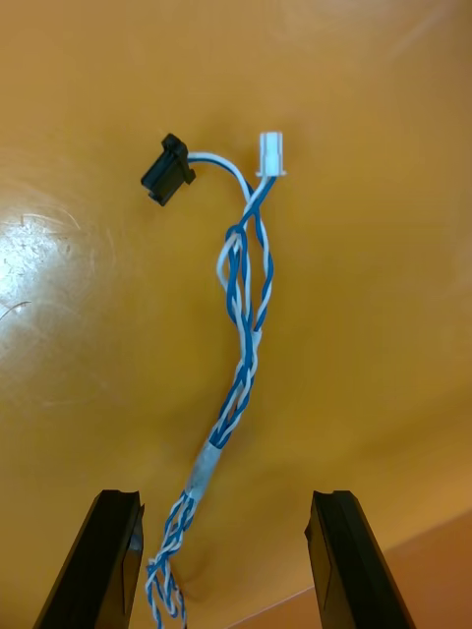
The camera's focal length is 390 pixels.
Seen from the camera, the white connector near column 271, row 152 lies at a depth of eight centimetres.
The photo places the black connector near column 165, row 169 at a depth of seven centimetres.
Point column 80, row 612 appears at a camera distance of seven centimetres.
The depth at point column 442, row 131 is eight centimetres.
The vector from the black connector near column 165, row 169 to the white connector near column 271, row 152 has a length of two centimetres.
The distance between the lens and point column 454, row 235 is nine centimetres.
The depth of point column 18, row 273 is ten centimetres.
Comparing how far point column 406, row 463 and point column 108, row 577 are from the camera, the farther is point column 406, row 463.
